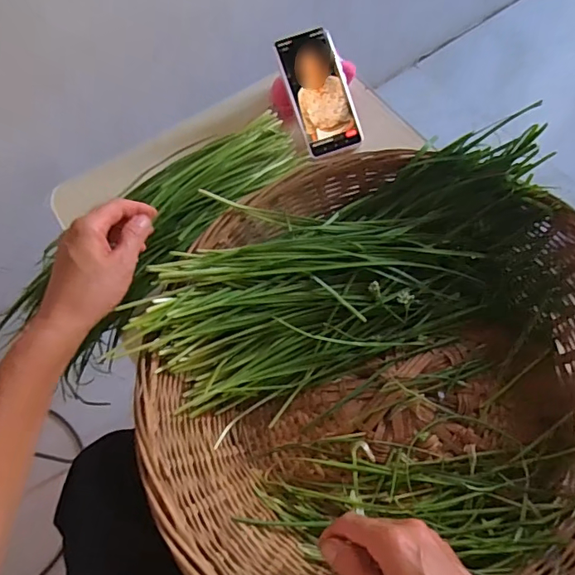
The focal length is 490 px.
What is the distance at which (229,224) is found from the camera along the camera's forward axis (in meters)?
0.531

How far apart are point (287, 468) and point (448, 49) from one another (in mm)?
1199

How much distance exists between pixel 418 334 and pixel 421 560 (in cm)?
23.3

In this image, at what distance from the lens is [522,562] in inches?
16.58

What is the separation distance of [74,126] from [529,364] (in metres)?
0.822

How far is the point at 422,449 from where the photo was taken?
48.1cm

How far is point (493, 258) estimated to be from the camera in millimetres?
541

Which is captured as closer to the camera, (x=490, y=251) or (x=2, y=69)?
(x=490, y=251)

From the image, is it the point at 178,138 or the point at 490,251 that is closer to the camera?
the point at 490,251

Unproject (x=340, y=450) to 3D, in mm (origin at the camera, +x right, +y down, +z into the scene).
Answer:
(53, 162, 491)

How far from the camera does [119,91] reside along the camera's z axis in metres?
0.901

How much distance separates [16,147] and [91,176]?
0.256m

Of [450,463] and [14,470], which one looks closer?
[14,470]

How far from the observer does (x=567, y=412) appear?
1.594 feet

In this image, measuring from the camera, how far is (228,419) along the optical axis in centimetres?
51.0

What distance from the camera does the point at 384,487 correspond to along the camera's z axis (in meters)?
0.469

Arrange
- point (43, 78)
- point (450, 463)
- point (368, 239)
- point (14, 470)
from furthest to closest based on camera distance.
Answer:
point (43, 78), point (368, 239), point (450, 463), point (14, 470)

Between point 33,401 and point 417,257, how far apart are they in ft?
1.275

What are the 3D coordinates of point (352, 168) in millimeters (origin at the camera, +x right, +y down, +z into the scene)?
(75, -137, 566)

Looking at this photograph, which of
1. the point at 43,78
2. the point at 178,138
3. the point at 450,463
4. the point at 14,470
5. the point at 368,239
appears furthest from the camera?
the point at 43,78

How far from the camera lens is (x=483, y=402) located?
0.500 m

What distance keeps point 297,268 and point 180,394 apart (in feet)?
0.566

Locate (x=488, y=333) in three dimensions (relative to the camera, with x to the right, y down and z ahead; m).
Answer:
(0.215, 0.049, 0.528)
